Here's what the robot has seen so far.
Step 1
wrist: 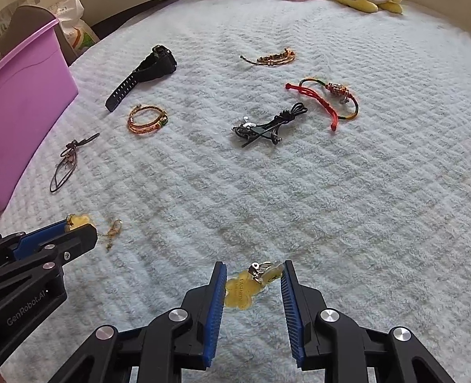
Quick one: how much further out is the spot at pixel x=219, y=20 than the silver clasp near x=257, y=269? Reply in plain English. Relative to the camera, the spot at pixel x=219, y=20 is deeper than the silver clasp near x=257, y=269 by 0.367 meters.
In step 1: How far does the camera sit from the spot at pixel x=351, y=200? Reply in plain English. In camera coordinates, the spot at pixel x=351, y=200 has a depth of 0.166 meters.
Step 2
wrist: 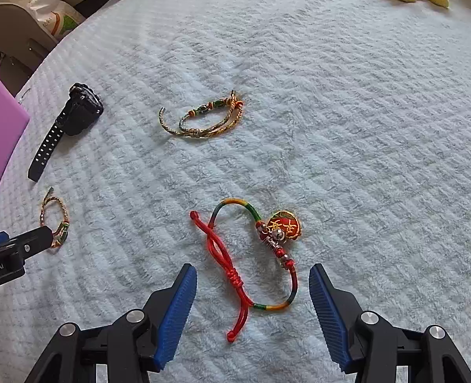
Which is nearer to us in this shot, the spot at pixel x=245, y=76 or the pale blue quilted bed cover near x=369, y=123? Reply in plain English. Of the spot at pixel x=245, y=76 and the pale blue quilted bed cover near x=369, y=123, the shallower in depth is the pale blue quilted bed cover near x=369, y=123.
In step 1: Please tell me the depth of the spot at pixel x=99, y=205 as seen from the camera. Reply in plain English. The z-distance from the camera to the spot at pixel x=99, y=205 is 0.210 meters.
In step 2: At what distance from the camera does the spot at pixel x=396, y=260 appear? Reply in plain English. The spot at pixel x=396, y=260 appears at a camera distance of 0.124 meters.
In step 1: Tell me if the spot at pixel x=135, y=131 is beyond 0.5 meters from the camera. No
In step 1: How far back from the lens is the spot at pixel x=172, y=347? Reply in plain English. The camera's distance to the spot at pixel x=172, y=347 comes out to 0.058 meters.
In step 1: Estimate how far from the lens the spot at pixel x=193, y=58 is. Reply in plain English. Looking through the camera, the spot at pixel x=193, y=58 is about 0.352 meters away.
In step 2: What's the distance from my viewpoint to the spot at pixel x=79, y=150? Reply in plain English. Along the camera's viewing axis, the spot at pixel x=79, y=150 is 0.231 meters out.
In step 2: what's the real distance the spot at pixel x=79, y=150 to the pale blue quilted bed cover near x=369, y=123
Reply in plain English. Straight-line distance, the spot at pixel x=79, y=150 to the pale blue quilted bed cover near x=369, y=123: 0.292 meters.
